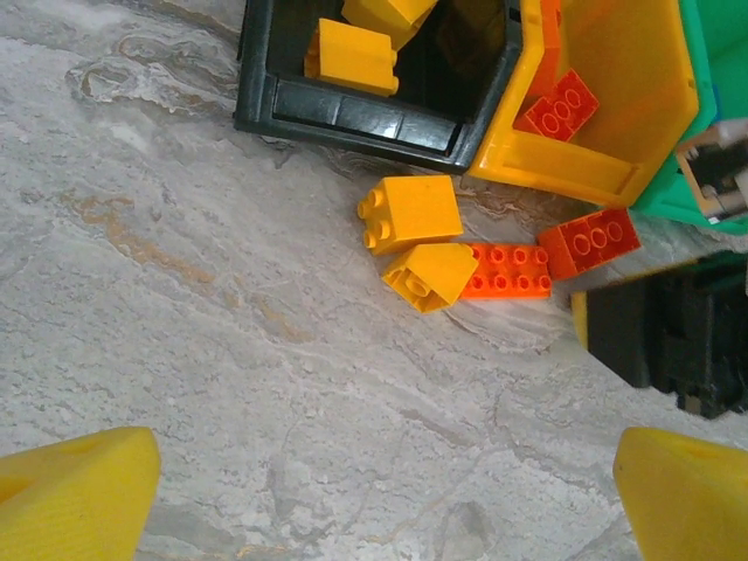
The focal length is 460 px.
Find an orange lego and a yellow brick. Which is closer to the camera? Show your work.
Orange lego: pixel (512, 271), depth ≈ 26.7 cm
Yellow brick: pixel (406, 210), depth ≈ 22.2 cm
Compare the depths: 22.2 < 26.7
Answer: yellow brick
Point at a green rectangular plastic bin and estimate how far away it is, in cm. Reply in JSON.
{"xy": [715, 23], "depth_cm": 35.2}
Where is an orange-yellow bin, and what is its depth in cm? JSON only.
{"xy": [624, 46], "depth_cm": 29.2}
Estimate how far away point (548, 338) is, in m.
0.280
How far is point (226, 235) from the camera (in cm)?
21.8
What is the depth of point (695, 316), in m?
0.189
